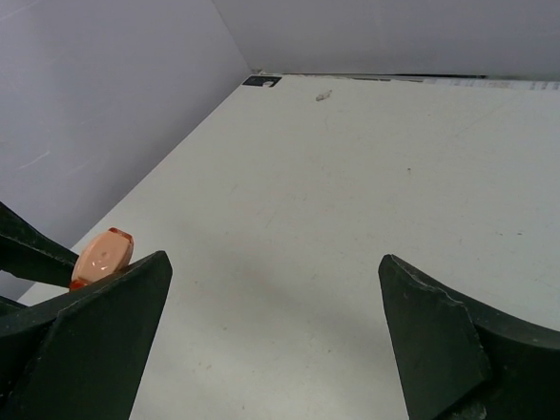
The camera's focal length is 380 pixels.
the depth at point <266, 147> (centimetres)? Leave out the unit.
63.7
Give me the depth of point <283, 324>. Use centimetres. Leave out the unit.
39.6
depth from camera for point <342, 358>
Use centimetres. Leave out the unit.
34.4
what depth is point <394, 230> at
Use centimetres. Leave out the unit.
41.3
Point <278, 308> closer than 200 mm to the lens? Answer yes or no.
no
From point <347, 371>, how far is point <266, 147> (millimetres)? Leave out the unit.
404
